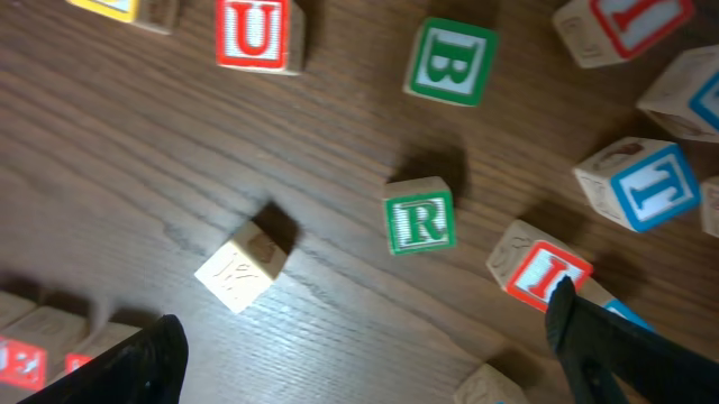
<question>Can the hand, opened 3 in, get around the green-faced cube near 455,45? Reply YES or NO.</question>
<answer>YES</answer>
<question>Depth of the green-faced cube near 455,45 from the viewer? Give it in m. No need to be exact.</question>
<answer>The camera is 0.14 m from the green-faced cube near 455,45.</answer>
